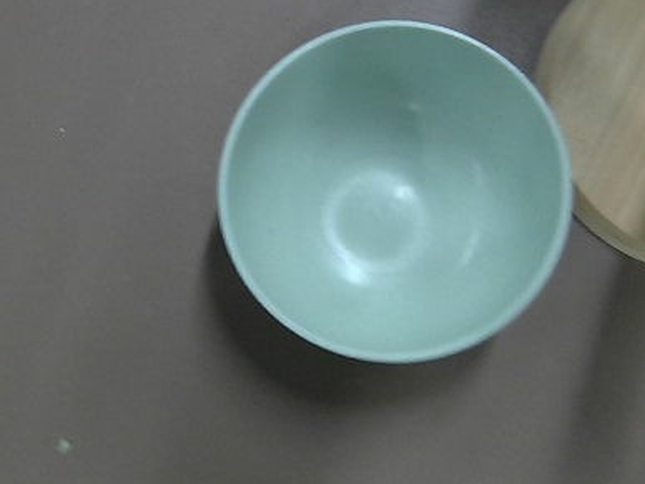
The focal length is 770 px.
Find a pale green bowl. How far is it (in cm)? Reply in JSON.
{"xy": [394, 173], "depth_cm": 34.2}
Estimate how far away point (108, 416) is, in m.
0.343
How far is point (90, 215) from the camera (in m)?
0.356
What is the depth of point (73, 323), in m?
0.350
